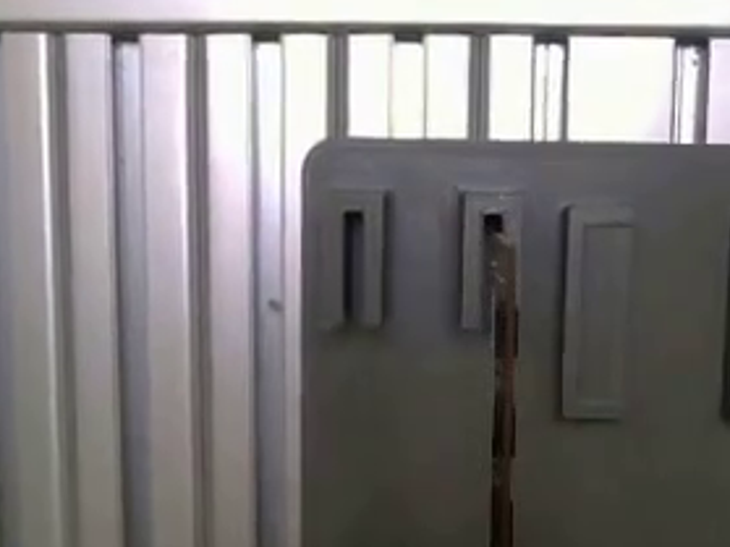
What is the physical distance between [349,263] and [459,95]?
0.194 ft

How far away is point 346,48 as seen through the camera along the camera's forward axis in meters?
0.293

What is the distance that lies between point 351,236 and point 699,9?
0.380ft

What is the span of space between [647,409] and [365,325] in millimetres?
83

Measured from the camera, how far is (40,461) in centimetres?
30.8

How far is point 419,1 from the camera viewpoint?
0.951ft

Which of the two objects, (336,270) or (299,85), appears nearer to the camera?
(336,270)

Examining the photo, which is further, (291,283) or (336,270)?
(291,283)

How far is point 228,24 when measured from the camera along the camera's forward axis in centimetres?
29.5

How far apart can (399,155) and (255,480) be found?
0.339ft

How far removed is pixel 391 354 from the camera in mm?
290

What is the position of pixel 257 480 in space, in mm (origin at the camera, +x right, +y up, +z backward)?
(-31, -61, -304)

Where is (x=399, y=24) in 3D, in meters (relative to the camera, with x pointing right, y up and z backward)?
(0.010, 0.069, -0.291)

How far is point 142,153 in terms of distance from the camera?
0.984ft

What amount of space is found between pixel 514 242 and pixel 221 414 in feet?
0.331

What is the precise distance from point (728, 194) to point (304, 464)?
14.0cm

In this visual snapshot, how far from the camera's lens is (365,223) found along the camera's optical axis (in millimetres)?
266

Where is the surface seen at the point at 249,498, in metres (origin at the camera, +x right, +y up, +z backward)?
(-0.034, -0.066, -0.303)

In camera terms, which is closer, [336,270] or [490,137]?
[336,270]

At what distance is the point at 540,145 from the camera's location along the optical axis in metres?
0.283

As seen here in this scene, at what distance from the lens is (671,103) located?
28.6cm
